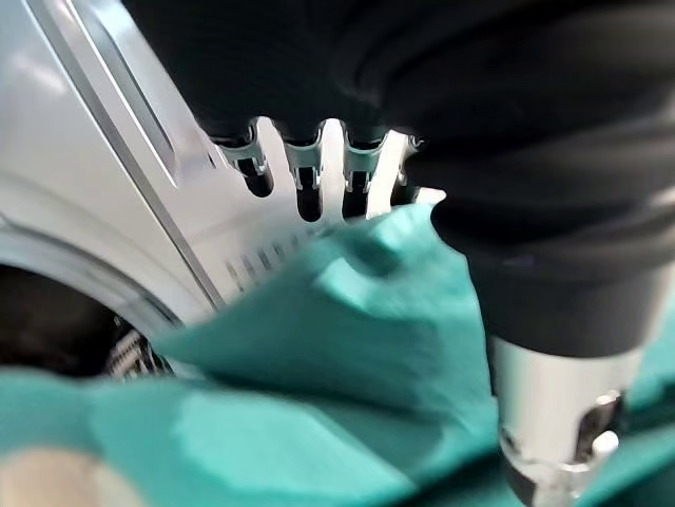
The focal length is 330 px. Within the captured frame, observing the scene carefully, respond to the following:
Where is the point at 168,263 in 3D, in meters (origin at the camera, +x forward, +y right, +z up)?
(0.281, -0.150, 0.008)

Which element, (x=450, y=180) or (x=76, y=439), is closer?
(x=450, y=180)

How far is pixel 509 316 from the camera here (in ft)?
0.250

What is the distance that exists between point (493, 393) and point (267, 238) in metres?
0.213

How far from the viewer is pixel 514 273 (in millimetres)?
65

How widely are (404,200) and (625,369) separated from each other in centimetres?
12.7

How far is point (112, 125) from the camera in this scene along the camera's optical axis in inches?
8.96

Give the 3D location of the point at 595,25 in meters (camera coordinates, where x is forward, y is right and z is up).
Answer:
(0.044, 0.033, 0.033)

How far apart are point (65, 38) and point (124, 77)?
0.039 m

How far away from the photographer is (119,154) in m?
0.237

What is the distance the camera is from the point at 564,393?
3.03 inches

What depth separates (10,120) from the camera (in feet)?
0.741

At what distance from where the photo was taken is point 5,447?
77 mm

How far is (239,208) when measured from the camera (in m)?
0.260

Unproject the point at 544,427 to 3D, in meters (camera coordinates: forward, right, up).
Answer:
(0.087, 0.053, -0.041)

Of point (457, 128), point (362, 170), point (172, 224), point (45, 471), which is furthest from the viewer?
point (172, 224)

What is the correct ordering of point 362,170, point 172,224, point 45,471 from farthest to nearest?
point 172,224
point 362,170
point 45,471

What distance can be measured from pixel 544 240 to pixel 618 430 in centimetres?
6.9

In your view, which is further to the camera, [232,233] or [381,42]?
[232,233]

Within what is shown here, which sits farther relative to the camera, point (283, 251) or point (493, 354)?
point (283, 251)

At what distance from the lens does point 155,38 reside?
0.074 meters

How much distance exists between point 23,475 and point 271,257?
21.2cm

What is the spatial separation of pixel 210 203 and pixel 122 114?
77 millimetres
